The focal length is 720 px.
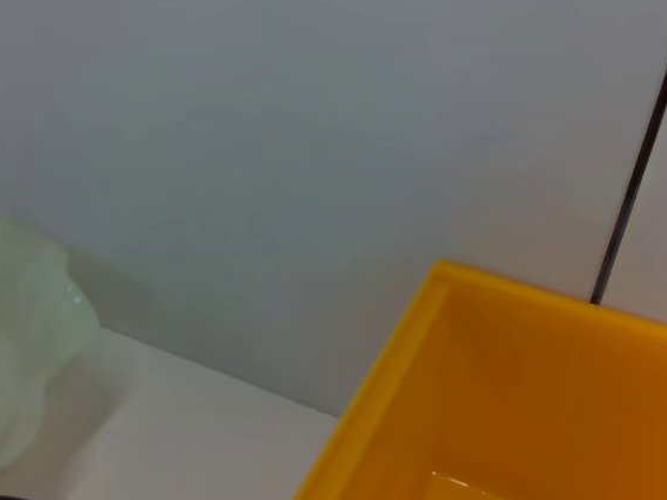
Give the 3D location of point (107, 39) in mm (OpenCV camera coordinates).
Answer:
(-100, -93, 323)

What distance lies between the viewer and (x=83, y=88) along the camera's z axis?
0.34 meters

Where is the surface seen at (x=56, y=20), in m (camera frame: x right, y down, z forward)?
(-0.125, -0.104, 0.331)

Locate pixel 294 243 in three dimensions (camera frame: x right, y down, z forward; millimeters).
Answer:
(-18, -3, 338)

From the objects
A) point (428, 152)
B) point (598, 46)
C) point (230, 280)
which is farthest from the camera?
point (230, 280)

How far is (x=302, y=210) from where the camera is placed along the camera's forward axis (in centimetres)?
32.6

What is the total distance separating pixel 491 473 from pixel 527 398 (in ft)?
0.17

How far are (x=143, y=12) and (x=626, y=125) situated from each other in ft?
0.65

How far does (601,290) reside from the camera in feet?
0.98

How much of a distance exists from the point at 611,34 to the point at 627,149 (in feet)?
0.14

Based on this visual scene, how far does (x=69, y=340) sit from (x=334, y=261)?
14.0 centimetres

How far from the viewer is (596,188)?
27.0 centimetres

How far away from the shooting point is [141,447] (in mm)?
364

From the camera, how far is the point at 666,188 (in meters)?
0.26

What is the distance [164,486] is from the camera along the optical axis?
13.57 inches

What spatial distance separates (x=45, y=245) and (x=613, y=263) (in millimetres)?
289

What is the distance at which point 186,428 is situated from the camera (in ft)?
1.23

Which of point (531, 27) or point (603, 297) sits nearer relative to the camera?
point (531, 27)

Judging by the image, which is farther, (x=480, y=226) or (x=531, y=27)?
(x=480, y=226)

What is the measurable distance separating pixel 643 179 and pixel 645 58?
4.5 centimetres

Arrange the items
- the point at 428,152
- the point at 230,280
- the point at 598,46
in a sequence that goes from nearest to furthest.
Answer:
the point at 598,46 → the point at 428,152 → the point at 230,280

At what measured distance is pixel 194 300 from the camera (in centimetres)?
38.7

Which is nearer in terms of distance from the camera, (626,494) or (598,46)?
(598,46)
